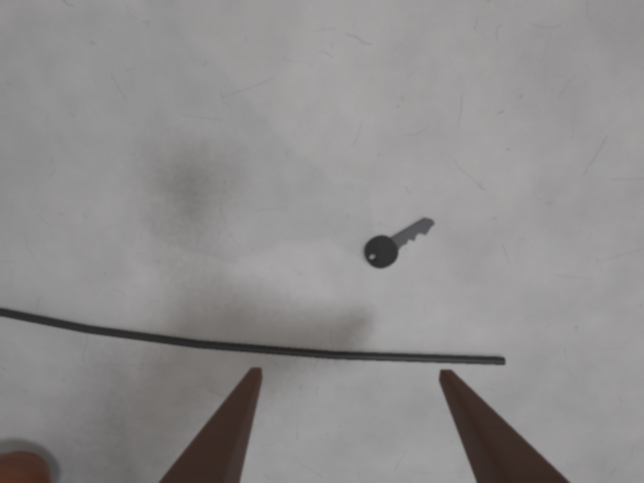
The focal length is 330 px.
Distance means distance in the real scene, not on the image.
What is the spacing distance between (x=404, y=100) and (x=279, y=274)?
11.9 cm

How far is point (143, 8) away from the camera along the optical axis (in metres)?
0.164

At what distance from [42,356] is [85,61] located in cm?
18.8

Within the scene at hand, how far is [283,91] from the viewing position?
0.569 ft

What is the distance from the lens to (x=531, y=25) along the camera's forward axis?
0.534 feet

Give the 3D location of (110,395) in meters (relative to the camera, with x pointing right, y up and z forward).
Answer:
(-0.147, -0.107, 0.231)

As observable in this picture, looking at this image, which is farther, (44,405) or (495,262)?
(44,405)

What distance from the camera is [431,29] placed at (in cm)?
16.4

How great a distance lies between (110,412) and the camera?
9.27 inches

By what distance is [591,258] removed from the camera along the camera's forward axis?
19.6 centimetres

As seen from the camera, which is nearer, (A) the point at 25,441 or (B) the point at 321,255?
(B) the point at 321,255

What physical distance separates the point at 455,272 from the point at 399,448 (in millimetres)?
138

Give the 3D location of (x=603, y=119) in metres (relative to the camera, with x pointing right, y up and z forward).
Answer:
(0.146, 0.064, 0.174)

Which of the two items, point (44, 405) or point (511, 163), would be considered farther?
point (44, 405)

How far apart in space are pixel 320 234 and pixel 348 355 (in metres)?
0.080

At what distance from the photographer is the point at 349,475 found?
0.248 metres

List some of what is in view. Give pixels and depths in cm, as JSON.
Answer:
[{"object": "key", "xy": [393, 244], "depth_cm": 19.2}]

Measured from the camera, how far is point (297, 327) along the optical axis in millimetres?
213
